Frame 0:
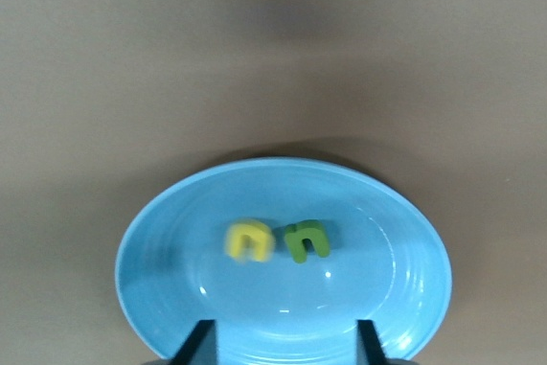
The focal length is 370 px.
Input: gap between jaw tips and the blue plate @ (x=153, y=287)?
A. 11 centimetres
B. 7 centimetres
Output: A
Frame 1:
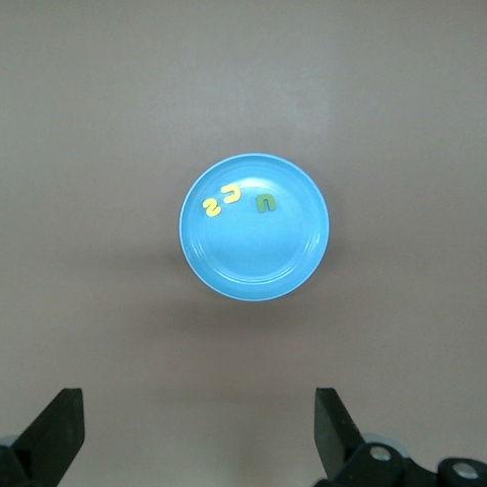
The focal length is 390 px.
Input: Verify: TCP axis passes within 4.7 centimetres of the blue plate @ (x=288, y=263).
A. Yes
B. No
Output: B
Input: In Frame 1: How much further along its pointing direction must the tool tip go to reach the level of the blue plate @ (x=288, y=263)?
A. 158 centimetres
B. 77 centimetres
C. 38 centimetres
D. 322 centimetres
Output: C
